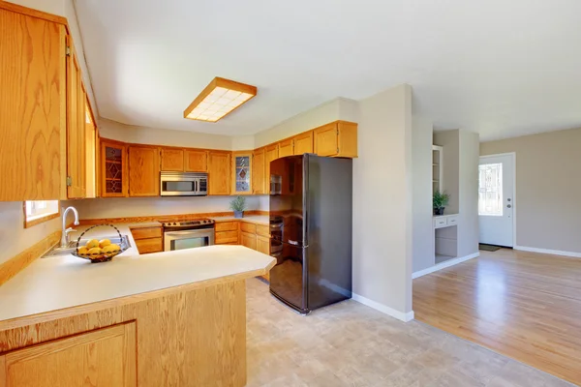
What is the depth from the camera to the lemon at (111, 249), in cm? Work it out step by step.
Edge pixels: (102, 252), (119, 245)
Physical span parallel to the image plane ≈ 13.3 cm
Span in pixels = √((119 - 102)² + (252 - 245)²) = 18 px
Focal length ≈ 260 px
Distance from the camera = focal length × physical span / span in pixels = 260 × 13.3 / 18 = 192.1 cm
